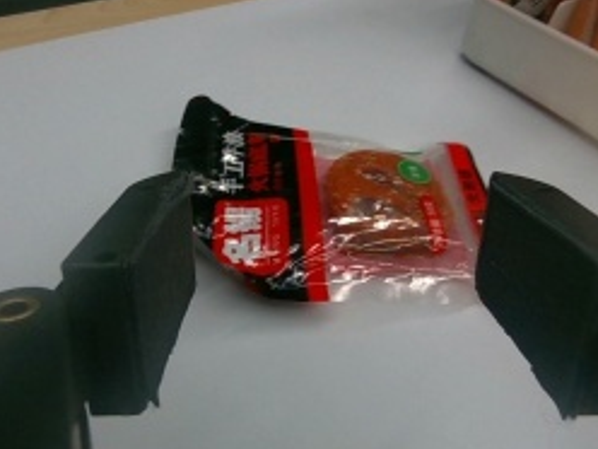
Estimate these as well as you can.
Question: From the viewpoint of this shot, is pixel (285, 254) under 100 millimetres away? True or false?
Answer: False

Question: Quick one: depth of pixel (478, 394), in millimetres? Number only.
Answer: 198

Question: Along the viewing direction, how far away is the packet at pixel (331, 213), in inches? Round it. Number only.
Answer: 9

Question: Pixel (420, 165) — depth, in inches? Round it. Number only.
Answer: 10

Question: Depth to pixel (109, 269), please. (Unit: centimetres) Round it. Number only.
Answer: 7

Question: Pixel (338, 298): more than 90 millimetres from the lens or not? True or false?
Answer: True

